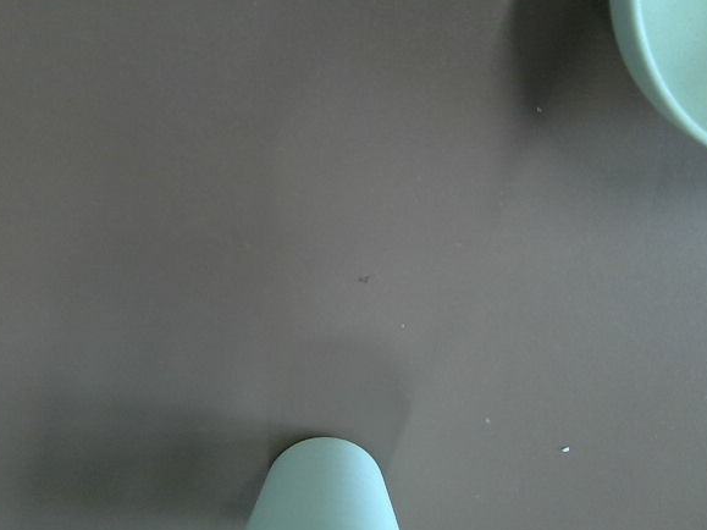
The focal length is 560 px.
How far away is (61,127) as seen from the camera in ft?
0.759

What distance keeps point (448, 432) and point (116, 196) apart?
18.9 centimetres

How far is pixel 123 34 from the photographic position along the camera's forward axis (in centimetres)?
22.1

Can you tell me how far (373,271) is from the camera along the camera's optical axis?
0.827 ft

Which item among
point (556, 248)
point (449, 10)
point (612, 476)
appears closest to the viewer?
point (449, 10)

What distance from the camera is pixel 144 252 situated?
248 mm

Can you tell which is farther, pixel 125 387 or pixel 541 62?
pixel 125 387

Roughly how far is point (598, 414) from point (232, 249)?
0.193 m

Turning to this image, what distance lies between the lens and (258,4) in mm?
219

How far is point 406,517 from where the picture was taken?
293mm

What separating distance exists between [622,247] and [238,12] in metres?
0.190

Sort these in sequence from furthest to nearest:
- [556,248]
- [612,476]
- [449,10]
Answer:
[612,476] > [556,248] > [449,10]

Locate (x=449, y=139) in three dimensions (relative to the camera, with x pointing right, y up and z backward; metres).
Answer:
(0.040, 0.052, -0.235)

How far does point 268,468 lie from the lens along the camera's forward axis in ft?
0.927

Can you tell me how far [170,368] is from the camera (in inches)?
10.42

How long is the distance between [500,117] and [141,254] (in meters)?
0.164

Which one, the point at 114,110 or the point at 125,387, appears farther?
the point at 125,387

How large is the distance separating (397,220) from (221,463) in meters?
0.149

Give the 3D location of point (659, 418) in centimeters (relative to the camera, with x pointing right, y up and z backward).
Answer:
(15.1, -7.6, -27.8)

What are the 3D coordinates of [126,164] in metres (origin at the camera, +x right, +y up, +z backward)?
(-0.095, 0.042, -0.236)

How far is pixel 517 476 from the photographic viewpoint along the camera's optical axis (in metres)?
0.287

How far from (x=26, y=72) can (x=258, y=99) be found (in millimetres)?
92
